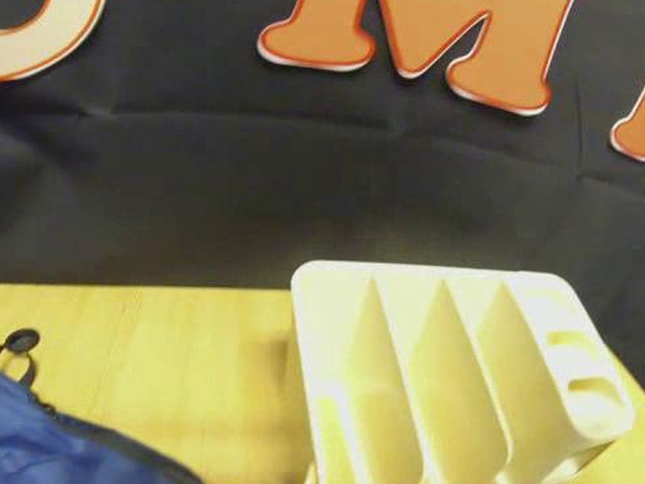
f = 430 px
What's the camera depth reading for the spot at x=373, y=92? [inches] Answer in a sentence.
The distance between the lens and the spot at x=373, y=92 is 18.5 inches.
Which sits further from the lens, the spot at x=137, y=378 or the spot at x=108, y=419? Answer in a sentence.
Of the spot at x=108, y=419 and the spot at x=137, y=378, the more distant from the viewpoint is the spot at x=137, y=378.
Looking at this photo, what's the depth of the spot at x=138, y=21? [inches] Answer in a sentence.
The spot at x=138, y=21 lies at roughly 14.5 inches from the camera.
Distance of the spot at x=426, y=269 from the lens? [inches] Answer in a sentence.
The spot at x=426, y=269 is at a depth of 18.5 inches.
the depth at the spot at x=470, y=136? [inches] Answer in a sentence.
The spot at x=470, y=136 appears at a camera distance of 20.6 inches.
